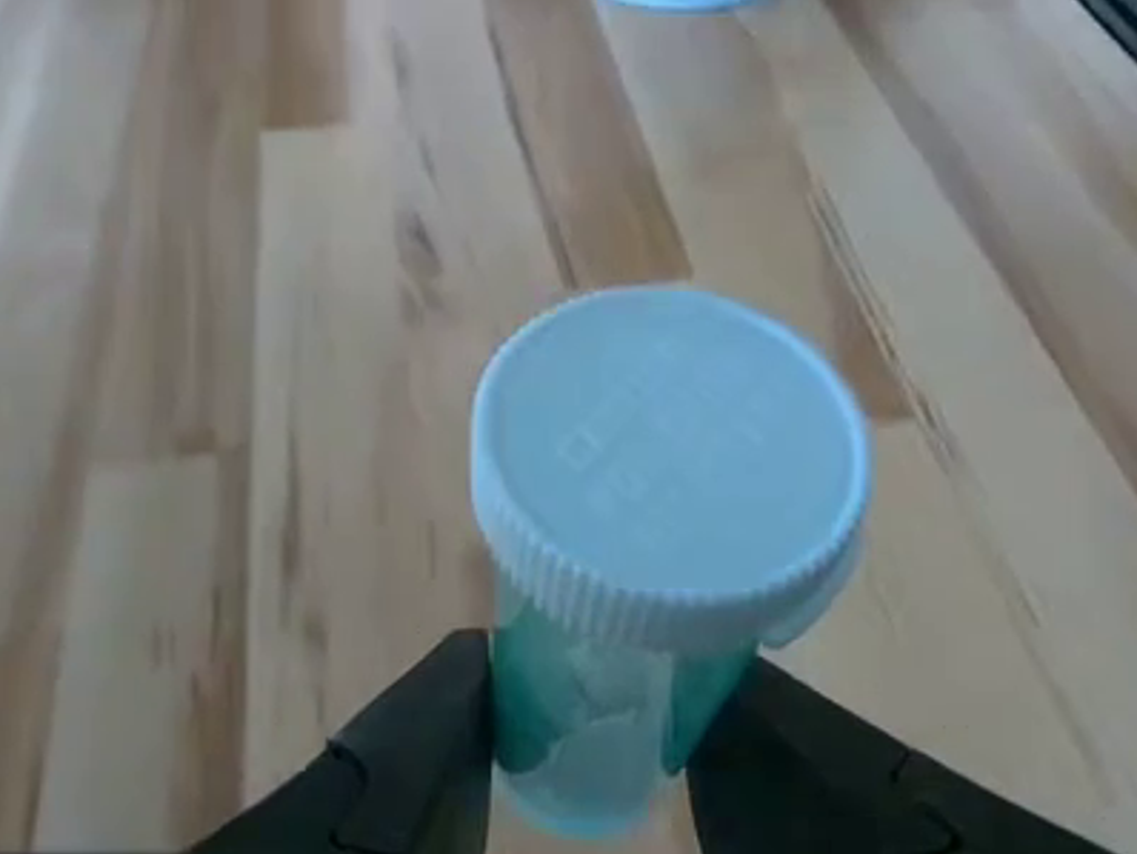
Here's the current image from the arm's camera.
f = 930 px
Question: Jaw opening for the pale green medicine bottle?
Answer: 24 mm

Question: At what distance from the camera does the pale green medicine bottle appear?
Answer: 64 mm

